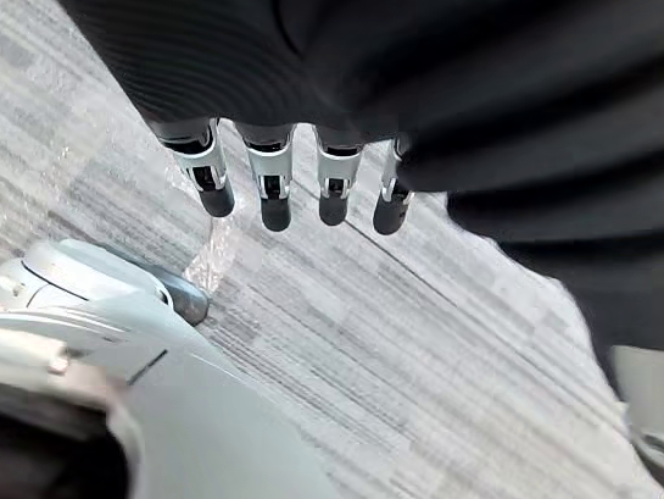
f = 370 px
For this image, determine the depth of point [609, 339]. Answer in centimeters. 7.6 cm
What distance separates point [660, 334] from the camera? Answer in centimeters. 6.7 cm
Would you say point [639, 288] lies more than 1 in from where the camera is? yes
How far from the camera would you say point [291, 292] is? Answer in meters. 0.585 m
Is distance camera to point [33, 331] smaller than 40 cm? yes
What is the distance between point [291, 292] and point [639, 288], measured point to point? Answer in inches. 21.3 in
